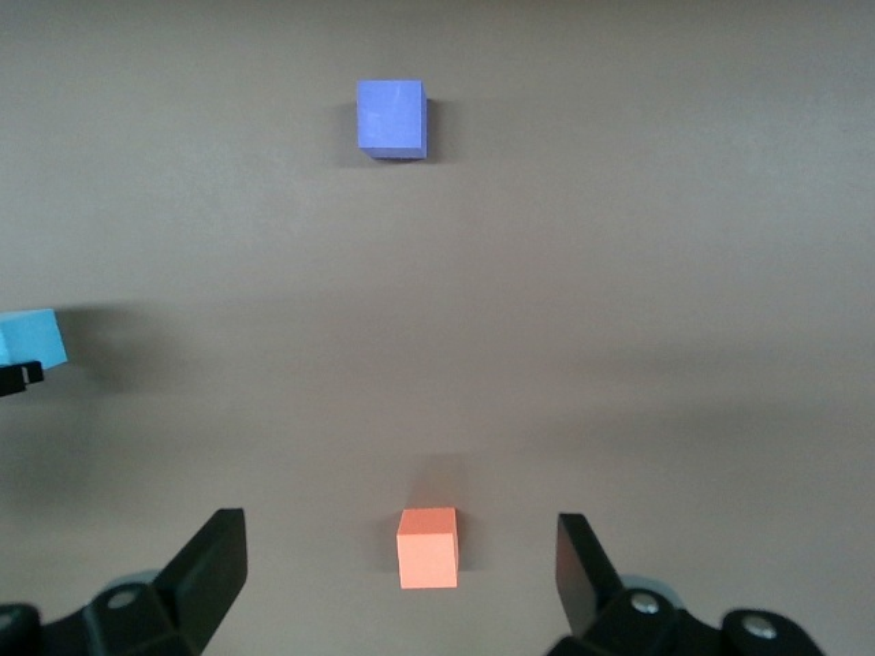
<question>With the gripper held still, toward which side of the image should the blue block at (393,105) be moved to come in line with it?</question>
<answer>Right.</answer>
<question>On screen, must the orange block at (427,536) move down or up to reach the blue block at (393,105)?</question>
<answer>Up.</answer>
